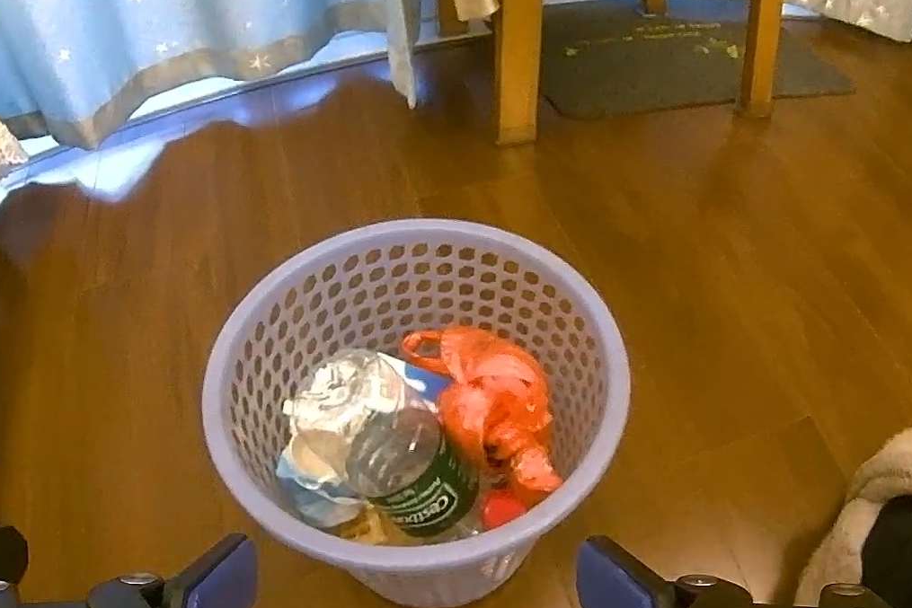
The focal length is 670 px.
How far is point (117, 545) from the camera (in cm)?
55.3
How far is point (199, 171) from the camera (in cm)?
85.6
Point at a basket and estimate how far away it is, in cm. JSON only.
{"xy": [361, 289], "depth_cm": 48.0}
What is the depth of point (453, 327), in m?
0.46
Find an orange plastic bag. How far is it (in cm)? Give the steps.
Position in the image: (496, 415)
Opposite edges: (447, 433), (546, 379)
Span in pixels = √((546 − 447)² + (433 − 379)²) = 113 px
Actual span ≈ 6.6 cm
Distance = focal length × actual span / span in pixels = 670 × 6.6 / 113 = 39.1 cm
